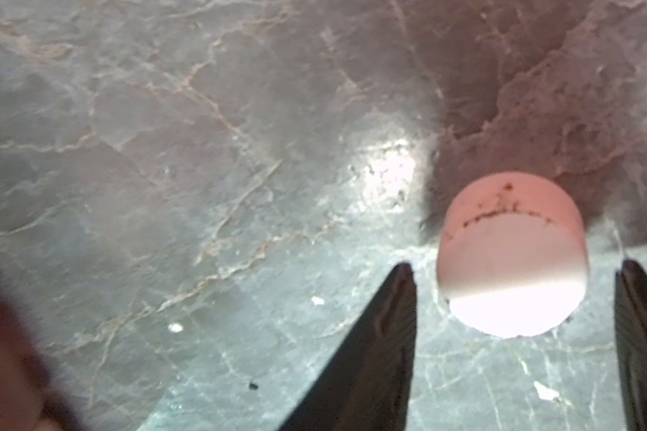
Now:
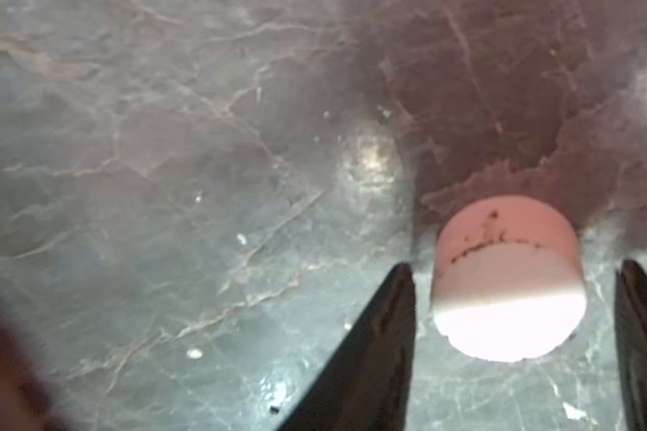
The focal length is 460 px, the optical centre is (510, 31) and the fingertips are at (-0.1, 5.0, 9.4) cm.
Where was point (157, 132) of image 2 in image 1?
[127, 107]
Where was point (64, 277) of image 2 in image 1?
[54, 251]
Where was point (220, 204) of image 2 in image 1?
[187, 177]
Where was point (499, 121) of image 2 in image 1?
[439, 87]
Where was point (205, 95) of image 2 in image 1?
[166, 70]
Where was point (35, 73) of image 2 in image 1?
[19, 55]
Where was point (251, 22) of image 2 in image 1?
out of view
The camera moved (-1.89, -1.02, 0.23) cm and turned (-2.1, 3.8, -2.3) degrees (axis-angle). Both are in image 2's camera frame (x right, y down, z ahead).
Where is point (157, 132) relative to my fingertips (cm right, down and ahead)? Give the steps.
Match in image 1: (127, 107)
Lens distortion: small
Corrected for the turn = (127, 107) rotated by (2.1, -3.8, 2.3) degrees = (72, 77)
Parallax in x = 72 - 157 = -85 px
Pixels from centre = 72 - 510 = -438 px
Depth = (focal length × move right - pixels from centre × move ahead) / parallax = (460 × (-1.89) - (-438) × 0.23) / (-85) = (-869.4 - (-100.74)) / (-85) = -768.66 / (-85) = 9.0 cm
Right of the camera = (x - centre x) × depth / focal length = (157 - 510) × 9.0 / 460 = -6.9 cm
Down from the camera = (y - centre y) × depth / focal length = (132 - 31) × 9.0 / 460 = 2.0 cm
From the fingertips = (right, down, depth) - fingertips = (-6.9, 2.0, 9.0) - (-0.1, 5.0, 9.4) = (-6.8, -3.0, -0.4) cm
Would closing now pinch that exact spot? no
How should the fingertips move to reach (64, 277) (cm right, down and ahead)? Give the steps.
Match in image 1: (54, 251)
Lens distortion: small
Corrected for the turn = (54, 251) rotated by (2.1, -3.8, 2.3) degrees = (-11, 226)
Parallax in x = -11 - 64 = -75 px
Pixels from centre = -11 - 510 = -521 px
Depth = (focal length × move right - pixels from centre × move ahead) / parallax = (460 × (-1.89) - (-521) × 0.23) / (-75) = (-869.4 - (-119.83)) / (-75) = -749.57 / (-75) = 10.0 cm
Right of the camera ≈ -9.7 cm
Down from the camera ≈ 5.0 cm
From the fingertips = (right, down, depth) - fingertips = (-9.7, 5.0, 10.0) - (-0.1, 5.0, 9.4) = (-9.6, 0.0, 0.6) cm
Would closing now pinch that exact spot? no
